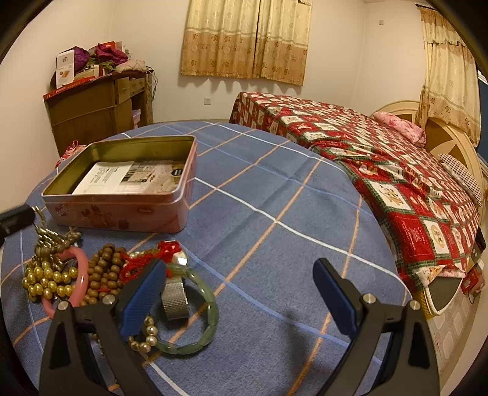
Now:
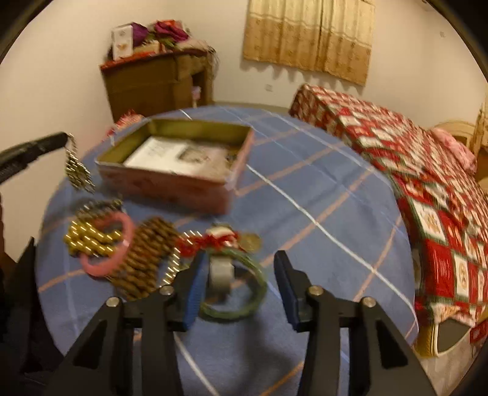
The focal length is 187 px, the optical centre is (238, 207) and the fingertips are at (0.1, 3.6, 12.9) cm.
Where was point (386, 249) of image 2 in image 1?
[355, 230]
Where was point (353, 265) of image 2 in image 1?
[326, 254]
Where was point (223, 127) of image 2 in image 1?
[165, 143]
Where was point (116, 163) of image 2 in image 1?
[62, 194]
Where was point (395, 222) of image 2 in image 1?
[357, 204]
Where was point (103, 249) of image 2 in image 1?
[62, 290]
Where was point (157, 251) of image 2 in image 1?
[114, 283]
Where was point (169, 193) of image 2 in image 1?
[119, 219]
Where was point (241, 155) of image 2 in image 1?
[187, 168]
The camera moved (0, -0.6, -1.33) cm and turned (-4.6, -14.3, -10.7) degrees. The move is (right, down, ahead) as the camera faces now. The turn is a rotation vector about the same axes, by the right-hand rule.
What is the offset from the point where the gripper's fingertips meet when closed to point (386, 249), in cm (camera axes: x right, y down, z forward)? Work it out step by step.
Match in image 1: (355, 230)
Lens distortion: too large to triangulate
Estimated depth: about 17.0 cm
Right of the camera: about 18.1 cm
Down from the camera: about 5.0 cm
Offset = (right, down, depth) - fingertips = (18.1, 5.0, 17.0) - (0.1, 3.6, 12.9) = (18.0, 1.4, 4.1) cm
Would the fingertips close on that exact spot? no
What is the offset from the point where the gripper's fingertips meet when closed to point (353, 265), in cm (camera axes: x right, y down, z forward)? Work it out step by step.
Match in image 1: (326, 254)
Lens distortion: too large to triangulate
Estimated depth: about 16.3 cm
Right of the camera: about 12.1 cm
Down from the camera: about 6.1 cm
Offset = (right, down, depth) - fingertips = (12.1, 6.1, 16.3) - (0.1, 3.6, 12.9) = (12.0, 2.5, 3.4) cm
Would the fingertips close on that exact spot? no
